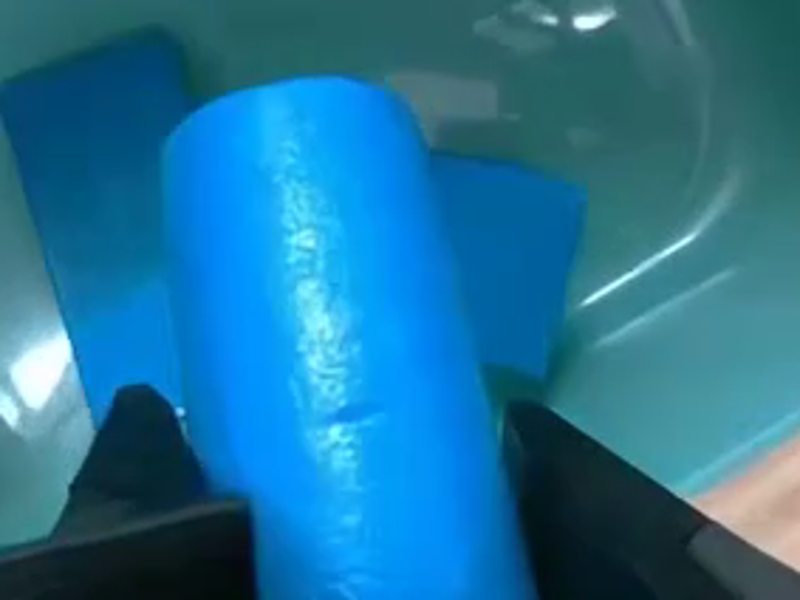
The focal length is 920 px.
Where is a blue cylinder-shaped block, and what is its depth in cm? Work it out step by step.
Position in the image: (340, 420)
Edge pixels: (199, 451), (479, 382)
Size in the image = sqrt((479 - 199)**2 + (451 - 382)**2) = 288 px
True size ~ 2.7 cm
Depth = focal length * true size / size in the image = 920 * 2.7 / 288 = 8.6 cm
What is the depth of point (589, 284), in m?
0.17
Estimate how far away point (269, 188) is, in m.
0.09
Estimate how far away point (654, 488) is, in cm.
8.1
